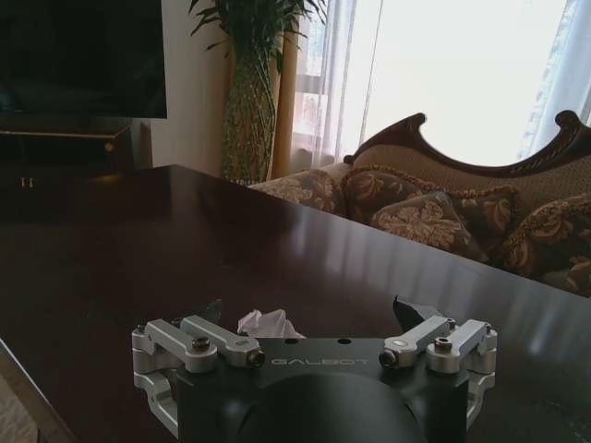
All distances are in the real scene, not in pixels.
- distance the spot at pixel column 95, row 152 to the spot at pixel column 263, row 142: 97 cm
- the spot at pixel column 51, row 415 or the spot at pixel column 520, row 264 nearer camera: the spot at pixel column 51, row 415
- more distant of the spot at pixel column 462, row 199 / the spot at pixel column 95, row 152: the spot at pixel column 95, row 152
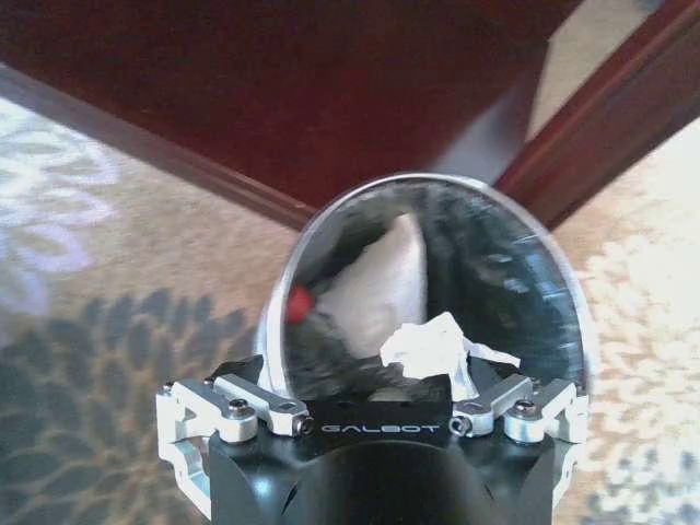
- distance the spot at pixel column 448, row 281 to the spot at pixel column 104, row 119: 42 cm
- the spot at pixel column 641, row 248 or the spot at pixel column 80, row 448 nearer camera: the spot at pixel column 80, row 448
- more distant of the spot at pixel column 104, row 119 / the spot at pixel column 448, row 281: the spot at pixel column 104, row 119
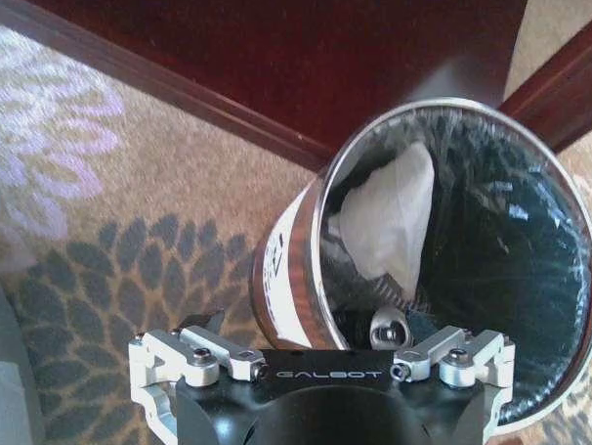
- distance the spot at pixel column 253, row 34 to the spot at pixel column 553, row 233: 40 cm
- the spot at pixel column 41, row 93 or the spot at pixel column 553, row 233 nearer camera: the spot at pixel column 553, row 233
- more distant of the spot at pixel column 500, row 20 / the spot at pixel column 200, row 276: the spot at pixel column 500, row 20
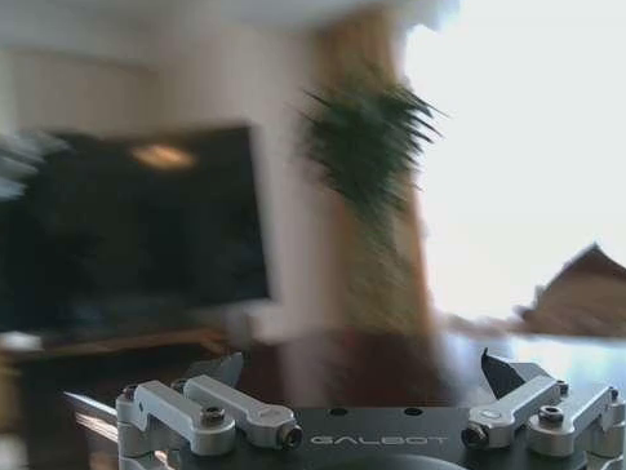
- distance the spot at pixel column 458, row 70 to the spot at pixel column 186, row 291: 169 cm
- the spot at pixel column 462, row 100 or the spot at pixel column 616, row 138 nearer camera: the spot at pixel column 616, row 138
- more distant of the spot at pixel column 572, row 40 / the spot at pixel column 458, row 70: the spot at pixel column 458, row 70
